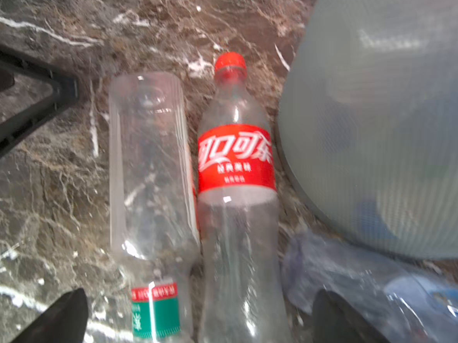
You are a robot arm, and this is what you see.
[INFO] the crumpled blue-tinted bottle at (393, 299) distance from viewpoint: 16.6 cm
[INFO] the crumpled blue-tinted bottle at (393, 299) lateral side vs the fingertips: right
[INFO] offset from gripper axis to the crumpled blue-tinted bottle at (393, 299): 12.6 cm to the right, 6.3 cm down
